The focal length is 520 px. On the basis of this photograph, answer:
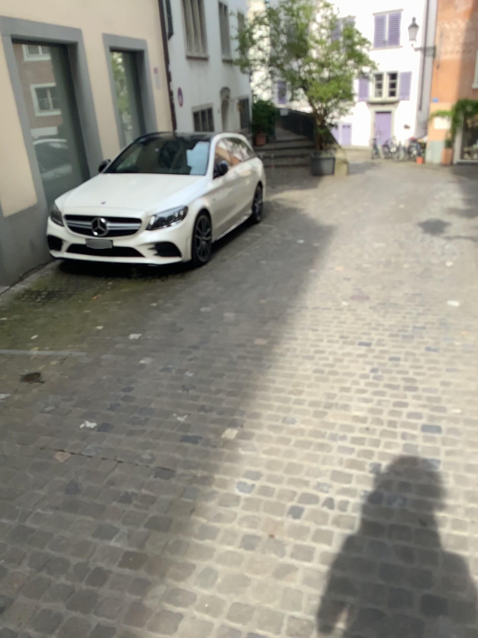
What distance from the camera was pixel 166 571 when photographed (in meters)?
1.91

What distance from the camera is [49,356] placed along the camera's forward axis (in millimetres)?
3869

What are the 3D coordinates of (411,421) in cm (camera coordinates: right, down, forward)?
(91, 57, 275)

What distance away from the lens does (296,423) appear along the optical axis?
279 cm

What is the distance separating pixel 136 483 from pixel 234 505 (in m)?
0.48

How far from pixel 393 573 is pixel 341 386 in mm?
1391

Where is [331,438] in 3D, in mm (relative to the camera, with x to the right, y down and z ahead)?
(470, 637, 2645)

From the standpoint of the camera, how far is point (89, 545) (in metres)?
2.04

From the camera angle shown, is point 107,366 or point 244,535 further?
point 107,366

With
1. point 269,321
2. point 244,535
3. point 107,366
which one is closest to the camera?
point 244,535

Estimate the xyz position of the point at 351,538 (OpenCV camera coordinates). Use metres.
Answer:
(0.43, 0.87, 2.01)

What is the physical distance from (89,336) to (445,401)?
8.82 ft

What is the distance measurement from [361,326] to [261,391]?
123cm

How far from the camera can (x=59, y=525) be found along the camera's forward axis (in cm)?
215

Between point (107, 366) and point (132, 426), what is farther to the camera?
point (107, 366)

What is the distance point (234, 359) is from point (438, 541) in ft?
6.19

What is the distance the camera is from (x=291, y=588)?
1.80 meters

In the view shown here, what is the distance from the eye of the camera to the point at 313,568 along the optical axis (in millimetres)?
1884

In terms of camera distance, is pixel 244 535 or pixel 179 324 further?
pixel 179 324

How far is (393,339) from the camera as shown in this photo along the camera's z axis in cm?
376

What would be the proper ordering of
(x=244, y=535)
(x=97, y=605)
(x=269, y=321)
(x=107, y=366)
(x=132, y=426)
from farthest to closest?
1. (x=269, y=321)
2. (x=107, y=366)
3. (x=132, y=426)
4. (x=244, y=535)
5. (x=97, y=605)

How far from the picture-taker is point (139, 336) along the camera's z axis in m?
4.11

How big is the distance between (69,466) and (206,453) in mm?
663
